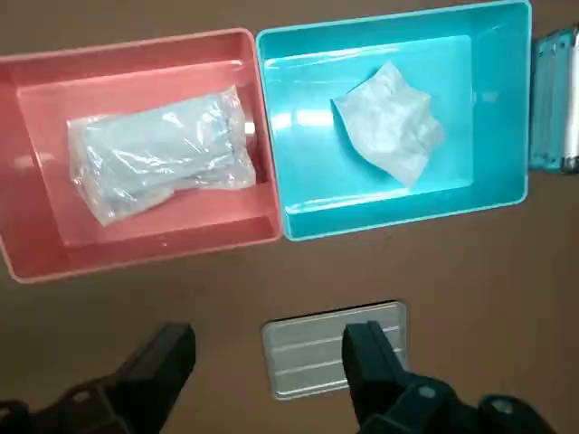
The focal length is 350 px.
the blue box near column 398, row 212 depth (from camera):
47 centimetres
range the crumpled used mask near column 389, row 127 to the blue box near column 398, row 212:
13 centimetres
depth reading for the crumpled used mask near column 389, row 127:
50 centimetres
